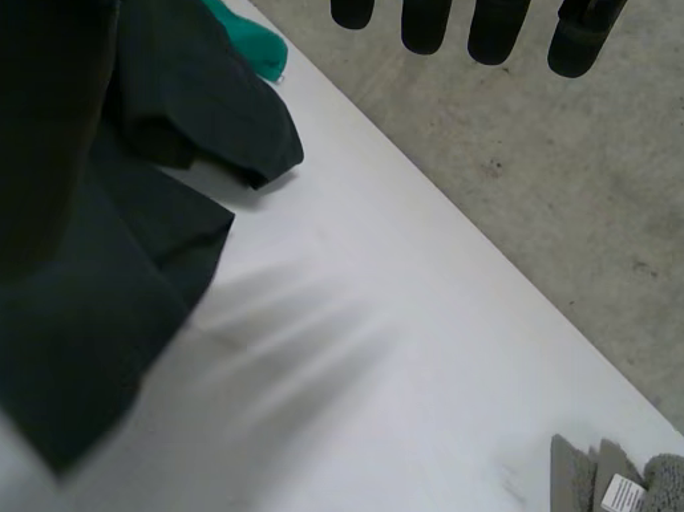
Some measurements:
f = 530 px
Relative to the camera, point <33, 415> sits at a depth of 181 millimeters.
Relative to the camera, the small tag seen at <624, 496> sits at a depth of 357 millimeters.
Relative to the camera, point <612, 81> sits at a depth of 596 millimeters.
